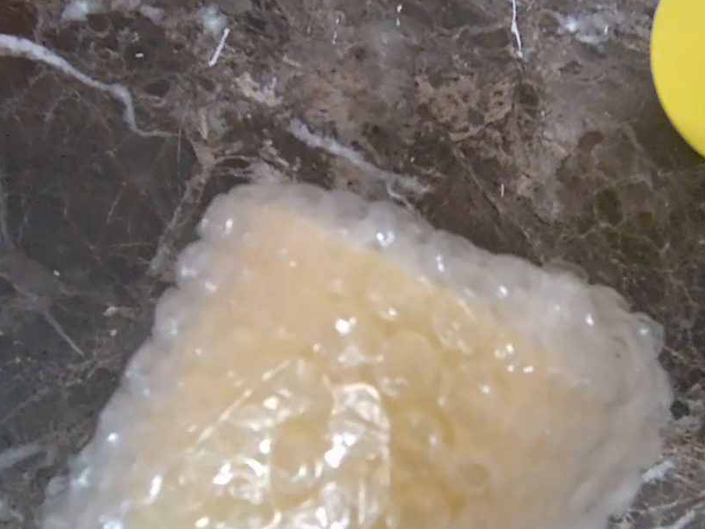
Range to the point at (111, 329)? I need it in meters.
0.206
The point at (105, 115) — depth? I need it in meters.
0.215
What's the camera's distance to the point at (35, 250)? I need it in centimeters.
21.5
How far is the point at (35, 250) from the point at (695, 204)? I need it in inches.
8.1
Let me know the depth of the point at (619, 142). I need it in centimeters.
17.1
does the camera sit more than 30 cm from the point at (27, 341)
no
